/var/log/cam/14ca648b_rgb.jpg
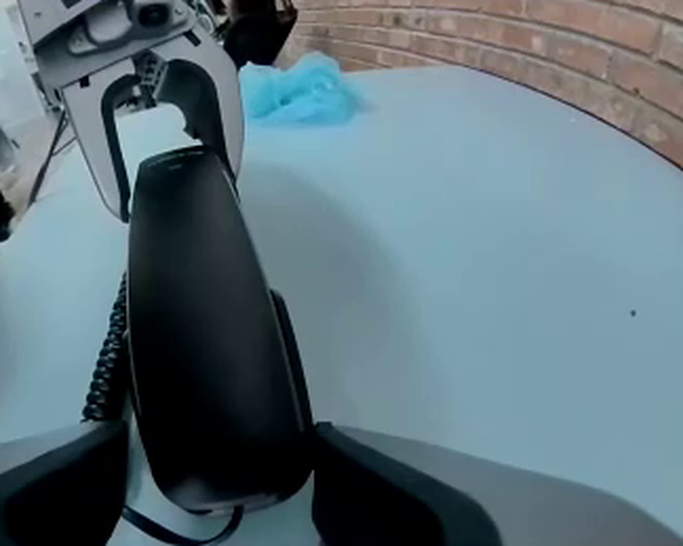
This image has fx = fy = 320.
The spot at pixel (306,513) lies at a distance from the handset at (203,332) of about 76 mm.
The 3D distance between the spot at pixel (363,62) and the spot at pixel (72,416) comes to 1219 mm.
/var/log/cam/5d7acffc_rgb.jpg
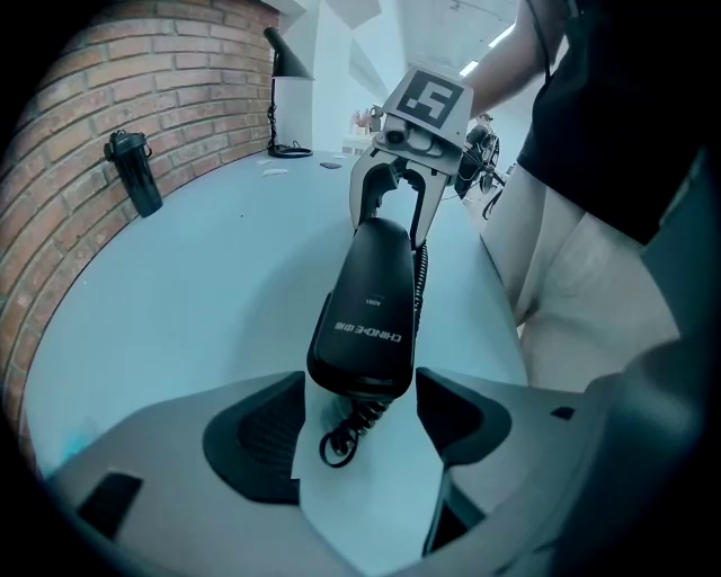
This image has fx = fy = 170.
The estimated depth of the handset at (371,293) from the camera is 90 mm.
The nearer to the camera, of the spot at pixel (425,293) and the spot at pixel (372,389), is the spot at pixel (372,389).
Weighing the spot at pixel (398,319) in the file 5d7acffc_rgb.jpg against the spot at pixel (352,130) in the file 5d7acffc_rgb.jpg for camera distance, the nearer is the spot at pixel (398,319) in the file 5d7acffc_rgb.jpg.
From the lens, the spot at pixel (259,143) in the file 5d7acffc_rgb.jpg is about 543 mm away.
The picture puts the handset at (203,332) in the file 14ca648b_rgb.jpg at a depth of 99 mm.
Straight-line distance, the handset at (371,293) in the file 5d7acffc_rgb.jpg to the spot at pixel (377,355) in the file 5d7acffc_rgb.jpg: 33 mm.
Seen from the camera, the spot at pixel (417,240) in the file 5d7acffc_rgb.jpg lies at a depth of 178 mm.
